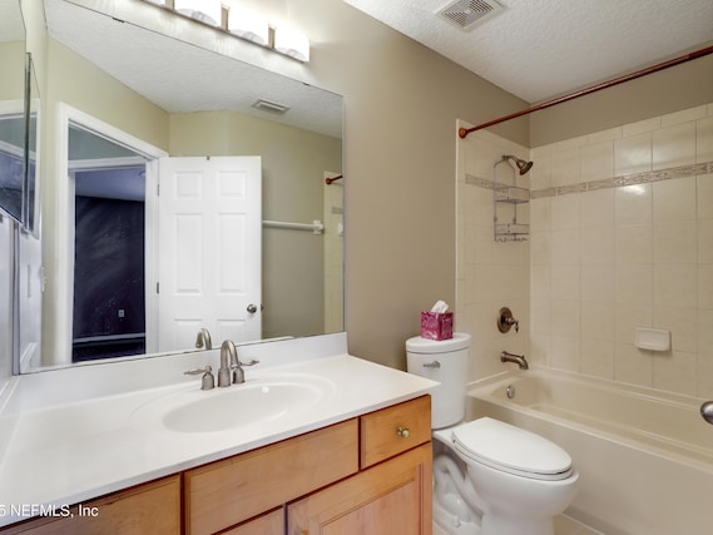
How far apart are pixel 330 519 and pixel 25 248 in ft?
3.38

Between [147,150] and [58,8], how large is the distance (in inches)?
16.6

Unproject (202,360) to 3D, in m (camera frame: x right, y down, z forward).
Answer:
(-0.51, 0.31, 1.22)

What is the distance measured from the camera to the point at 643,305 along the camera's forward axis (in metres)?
2.14

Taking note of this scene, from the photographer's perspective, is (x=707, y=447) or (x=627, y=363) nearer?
(x=707, y=447)

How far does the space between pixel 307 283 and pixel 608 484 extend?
63.0 inches

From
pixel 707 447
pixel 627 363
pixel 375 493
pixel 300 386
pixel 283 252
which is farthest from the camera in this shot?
pixel 627 363

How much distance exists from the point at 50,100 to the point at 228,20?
2.10 feet

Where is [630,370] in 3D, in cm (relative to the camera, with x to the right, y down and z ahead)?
(164, 61, 216)

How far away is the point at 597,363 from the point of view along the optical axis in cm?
229

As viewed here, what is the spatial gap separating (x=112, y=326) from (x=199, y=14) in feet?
3.48

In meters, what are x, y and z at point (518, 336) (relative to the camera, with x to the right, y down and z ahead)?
(1.11, 0.47, 2.50)

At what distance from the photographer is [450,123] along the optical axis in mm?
2060

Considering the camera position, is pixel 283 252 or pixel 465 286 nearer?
pixel 283 252

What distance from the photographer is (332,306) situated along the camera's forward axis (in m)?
1.57

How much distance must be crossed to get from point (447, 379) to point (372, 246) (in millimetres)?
701

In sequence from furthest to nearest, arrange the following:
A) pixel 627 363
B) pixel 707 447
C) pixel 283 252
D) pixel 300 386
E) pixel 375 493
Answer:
pixel 627 363
pixel 707 447
pixel 283 252
pixel 300 386
pixel 375 493

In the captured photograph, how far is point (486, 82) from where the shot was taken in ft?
7.48

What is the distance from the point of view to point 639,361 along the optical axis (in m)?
2.14

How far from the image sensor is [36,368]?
979mm

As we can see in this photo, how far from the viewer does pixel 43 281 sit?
1.01 m

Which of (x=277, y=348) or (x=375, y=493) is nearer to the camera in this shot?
(x=375, y=493)

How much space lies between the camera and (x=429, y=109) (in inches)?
76.8
